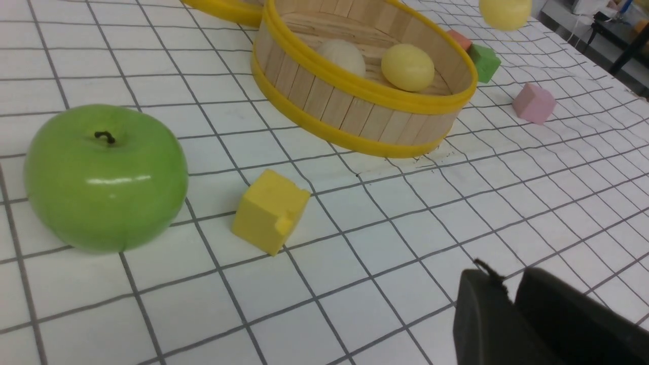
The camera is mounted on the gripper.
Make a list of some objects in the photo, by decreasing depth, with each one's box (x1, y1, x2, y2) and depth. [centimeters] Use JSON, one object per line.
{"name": "green cube", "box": [468, 44, 501, 83], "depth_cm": 57.4}
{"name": "pink cube", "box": [512, 83, 557, 125], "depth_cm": 55.7}
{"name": "pale yellow ball", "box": [381, 44, 435, 92], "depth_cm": 43.6}
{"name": "white ball", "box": [317, 40, 366, 78], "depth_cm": 39.0}
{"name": "round wooden basket", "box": [251, 0, 477, 157], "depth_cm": 38.4}
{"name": "yellow cube", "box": [232, 169, 310, 256], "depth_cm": 28.0}
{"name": "green apple", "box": [24, 104, 188, 252], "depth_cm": 21.9}

